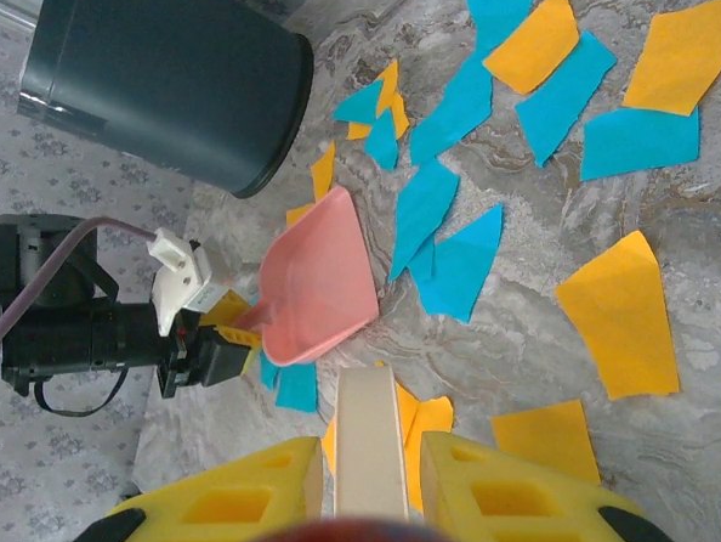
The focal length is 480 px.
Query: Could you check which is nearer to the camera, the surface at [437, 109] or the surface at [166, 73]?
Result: surface at [437, 109]
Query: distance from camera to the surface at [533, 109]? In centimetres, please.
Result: 29.9
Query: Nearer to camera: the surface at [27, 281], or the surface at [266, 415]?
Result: surface at [27, 281]
